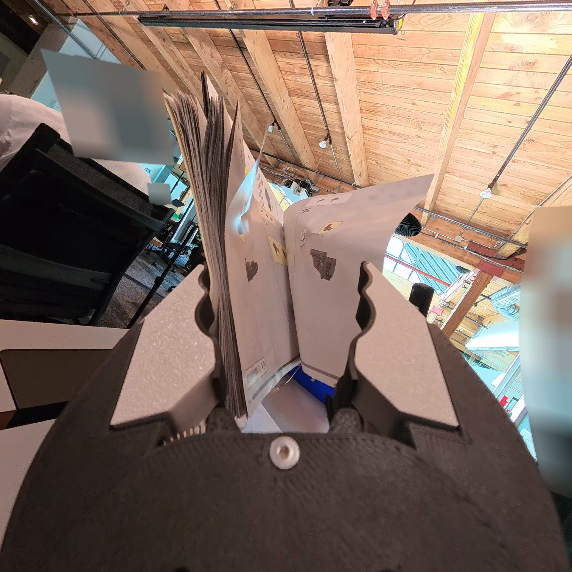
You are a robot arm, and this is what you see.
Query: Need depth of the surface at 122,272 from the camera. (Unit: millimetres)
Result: 1076 mm
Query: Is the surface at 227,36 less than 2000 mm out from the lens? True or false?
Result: false
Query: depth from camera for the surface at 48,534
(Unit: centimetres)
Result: 4.2 cm
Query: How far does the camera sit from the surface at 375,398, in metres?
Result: 0.065 m
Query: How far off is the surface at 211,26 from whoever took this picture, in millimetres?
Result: 2836 mm
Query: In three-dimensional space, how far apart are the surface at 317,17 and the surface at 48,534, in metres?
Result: 3.159 m
